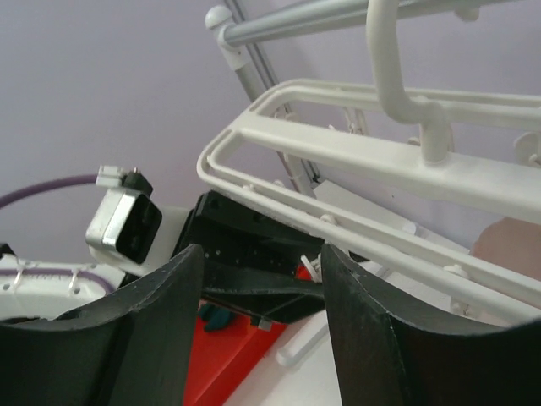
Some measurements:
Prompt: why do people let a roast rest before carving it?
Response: resting helps the meat hold on to its juices when it's cut.

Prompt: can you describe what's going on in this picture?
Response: two dark gripper fingers reach in from the bottom edge, facing a white tubular rack that slants across the right side. on the left there's a white and black robot arm with a purple cable, over a red tray-like thing holding something dark teal. a plain pale wall fills the background.

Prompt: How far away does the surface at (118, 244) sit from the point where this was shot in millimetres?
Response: around 205 millimetres

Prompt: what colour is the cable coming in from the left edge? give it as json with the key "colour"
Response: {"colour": "purple"}

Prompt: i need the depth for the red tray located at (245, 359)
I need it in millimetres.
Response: around 571 millimetres

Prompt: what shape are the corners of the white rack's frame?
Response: the frame's visible corner is rounded.

